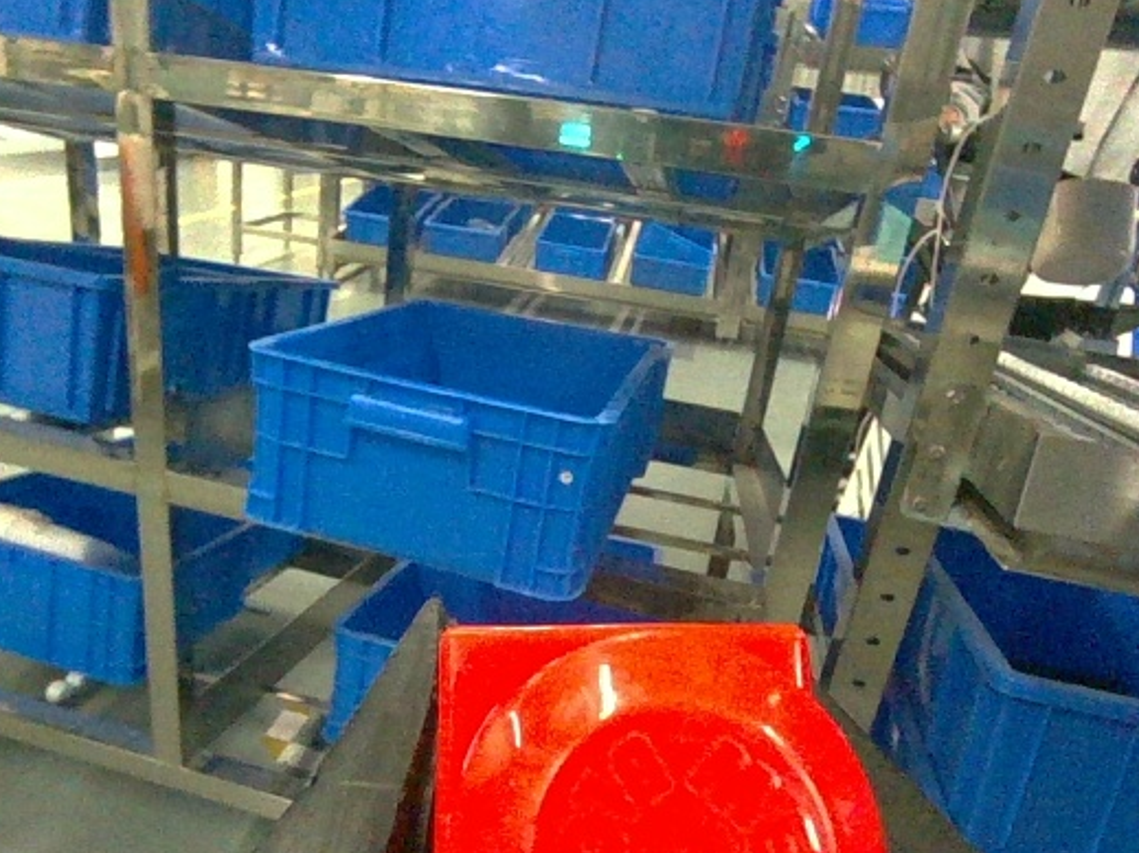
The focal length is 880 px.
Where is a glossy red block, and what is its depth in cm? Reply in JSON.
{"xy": [655, 786], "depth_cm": 6.3}
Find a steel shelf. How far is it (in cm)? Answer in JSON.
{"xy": [143, 325], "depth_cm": 86.3}
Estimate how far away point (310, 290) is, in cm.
155.3
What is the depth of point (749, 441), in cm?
146.6
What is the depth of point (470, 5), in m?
0.750
